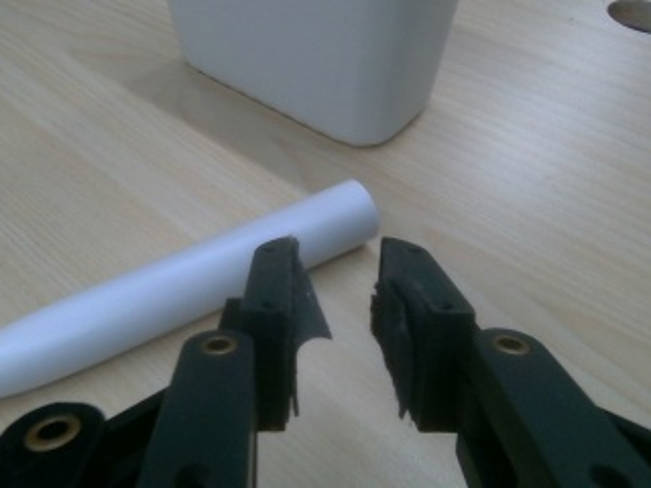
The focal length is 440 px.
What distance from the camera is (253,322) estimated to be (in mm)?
73

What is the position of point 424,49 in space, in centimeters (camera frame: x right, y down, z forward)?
(4.2, -8.4, 19.3)

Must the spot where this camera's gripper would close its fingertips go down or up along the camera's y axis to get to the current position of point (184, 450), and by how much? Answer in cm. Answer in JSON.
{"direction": "down", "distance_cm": 1.7}

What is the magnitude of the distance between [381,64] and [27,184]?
0.558ft

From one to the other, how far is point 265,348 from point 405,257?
37 mm

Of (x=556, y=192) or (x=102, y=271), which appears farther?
(x=556, y=192)

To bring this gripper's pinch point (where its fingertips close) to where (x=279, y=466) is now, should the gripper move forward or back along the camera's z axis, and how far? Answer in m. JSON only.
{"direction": "forward", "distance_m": 0.023}

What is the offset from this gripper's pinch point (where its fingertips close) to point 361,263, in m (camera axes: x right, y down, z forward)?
(0.013, 0.001, 0.068)

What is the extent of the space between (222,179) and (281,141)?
3.8 cm

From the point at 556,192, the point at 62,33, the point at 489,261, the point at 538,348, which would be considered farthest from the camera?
the point at 62,33

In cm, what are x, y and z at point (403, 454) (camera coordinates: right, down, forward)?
(2.4, 6.6, 14.0)

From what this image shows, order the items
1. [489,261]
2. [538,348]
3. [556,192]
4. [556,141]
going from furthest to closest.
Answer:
[556,141], [556,192], [489,261], [538,348]

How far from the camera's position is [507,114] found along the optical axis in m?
0.241

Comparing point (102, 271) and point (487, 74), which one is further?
point (487, 74)

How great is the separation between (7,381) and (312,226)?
0.369 feet

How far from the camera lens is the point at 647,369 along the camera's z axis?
6.34 inches

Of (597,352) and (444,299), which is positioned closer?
(444,299)

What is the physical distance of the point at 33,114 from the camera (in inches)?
9.00

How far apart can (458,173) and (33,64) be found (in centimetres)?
25.7

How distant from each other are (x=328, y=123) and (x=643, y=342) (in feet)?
0.504

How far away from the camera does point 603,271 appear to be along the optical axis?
0.184m

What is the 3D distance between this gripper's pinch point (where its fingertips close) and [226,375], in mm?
54

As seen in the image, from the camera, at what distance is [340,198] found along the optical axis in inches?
6.66

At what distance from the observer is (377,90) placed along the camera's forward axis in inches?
7.45

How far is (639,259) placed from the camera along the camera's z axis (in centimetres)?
18.9

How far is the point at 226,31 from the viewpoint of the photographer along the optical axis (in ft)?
0.691

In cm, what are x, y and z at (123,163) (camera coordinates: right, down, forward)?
(-9.9, -3.9, 20.9)
